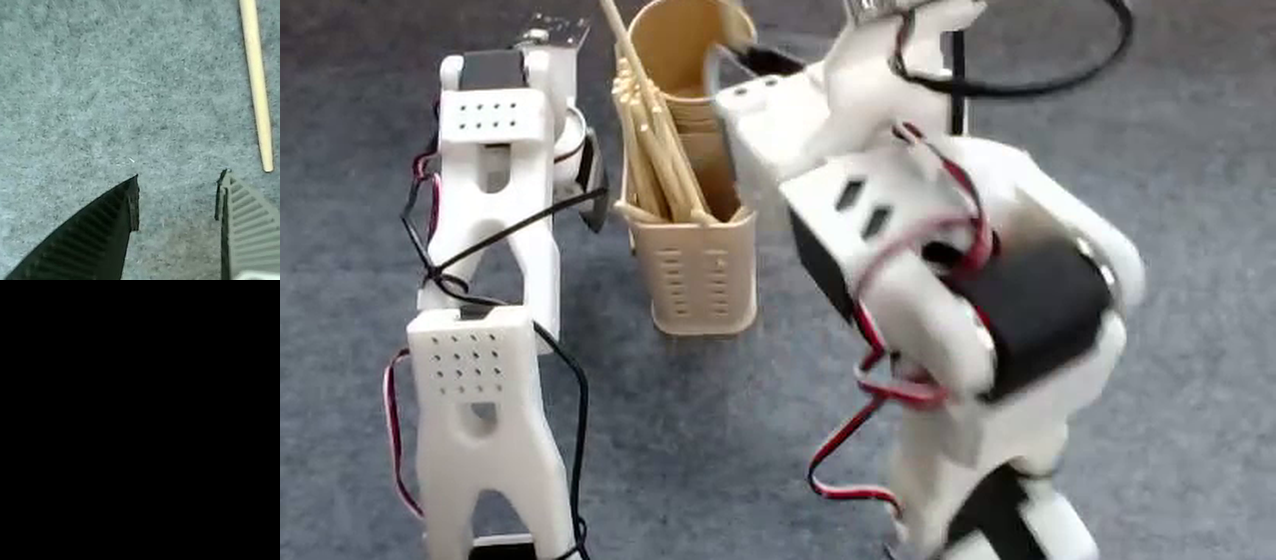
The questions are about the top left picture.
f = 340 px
Q1. From the loose chopstick seen at 253,68, how far is the grey carpet seen at 31,68?
[A] 80.1 cm
[B] 38.5 cm
[C] 18.5 cm
[D] 8.9 cm
A1. D

Q2. What depth does the camera see the loose chopstick seen at 253,68 at?
[A] 13.3 cm
[B] 23.2 cm
A2. A

Q3. Not the pixel distance, the real one: how far is the spot at 257,62 from the spot at 116,125?
[A] 6.3 cm
[B] 12.4 cm
[C] 48.3 cm
[D] 24.5 cm
A3. A

Q4. What's the z-distance of the spot at 191,10 from the camera?
[A] 12.8 cm
[B] 7.8 cm
A4. A

Q5. Does the gap between the lens and the grey carpet seen at 31,68 exceed 8.4 cm?
[A] Yes
[B] No
A5. A

Q6. At what distance from the camera does the spot at 106,32 appear?
[A] 13.2 cm
[B] 6.5 cm
[C] 26.6 cm
[D] 53.7 cm
A6. A

Q7. Find the distance between the spot at 116,125 and the camera.
[A] 14.6 cm
[B] 26.3 cm
A7. A

